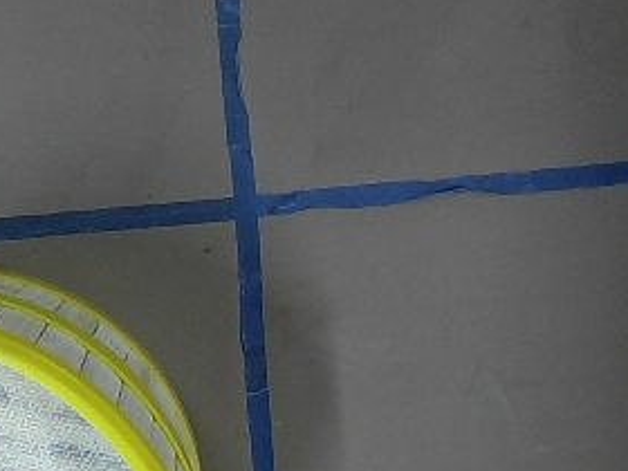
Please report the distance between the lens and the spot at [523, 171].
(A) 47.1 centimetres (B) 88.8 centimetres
A
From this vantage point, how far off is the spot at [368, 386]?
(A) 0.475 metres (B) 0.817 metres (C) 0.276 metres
A
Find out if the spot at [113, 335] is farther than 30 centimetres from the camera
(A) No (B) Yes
B
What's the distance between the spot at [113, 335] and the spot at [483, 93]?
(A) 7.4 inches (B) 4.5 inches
A
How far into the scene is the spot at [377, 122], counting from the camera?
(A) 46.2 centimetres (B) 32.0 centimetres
A
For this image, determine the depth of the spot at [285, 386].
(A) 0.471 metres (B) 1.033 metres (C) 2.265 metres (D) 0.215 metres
A
